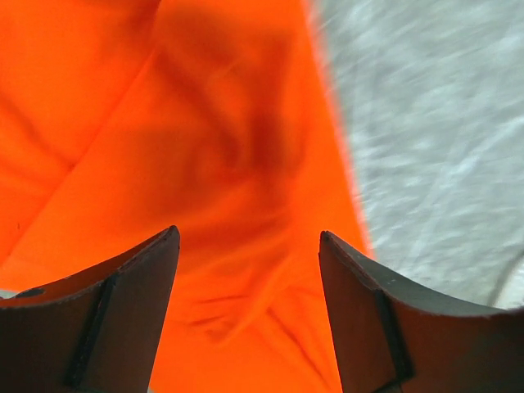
The side of the gripper that the orange cloth at (151,116) is on is the left.
